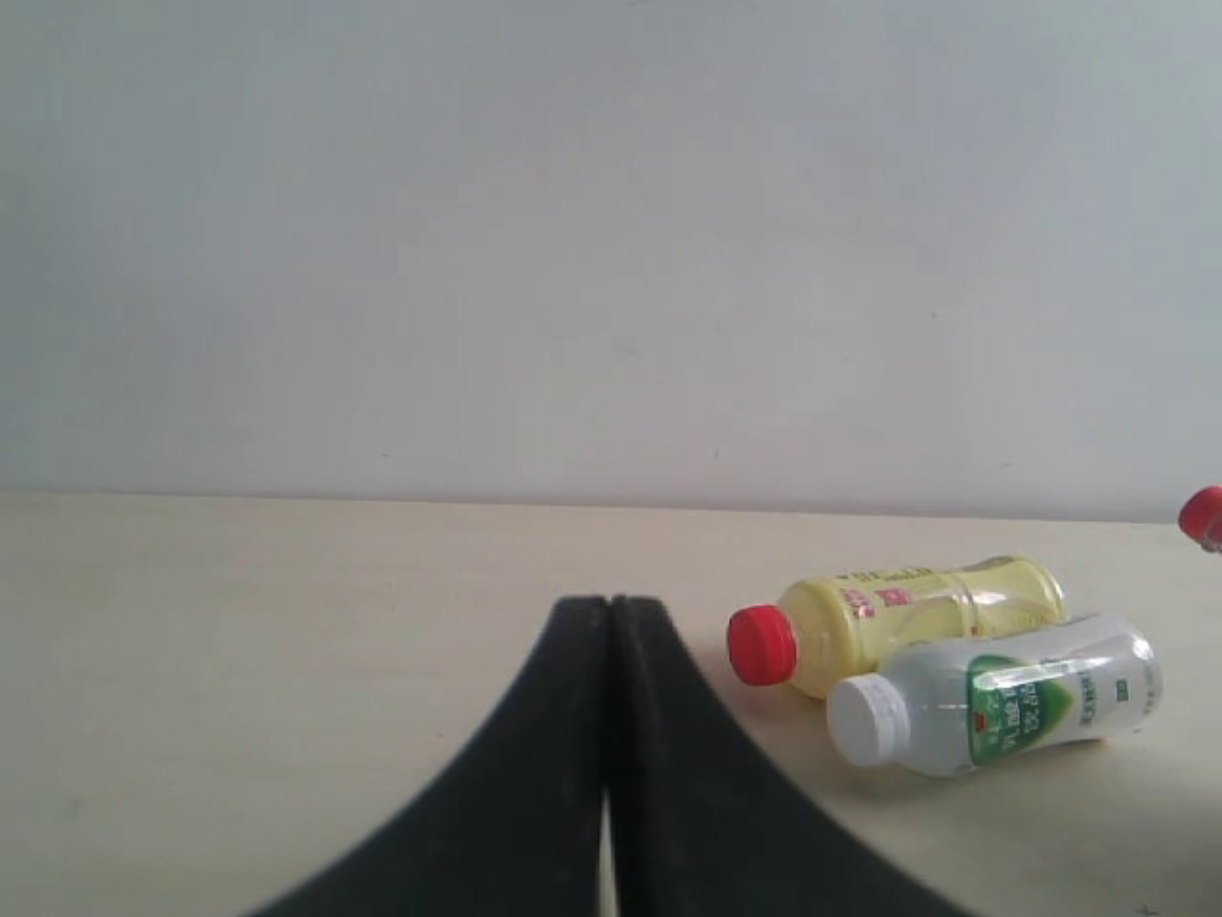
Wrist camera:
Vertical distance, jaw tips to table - 235 mm
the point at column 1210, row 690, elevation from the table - 0 mm
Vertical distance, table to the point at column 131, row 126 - 250 mm
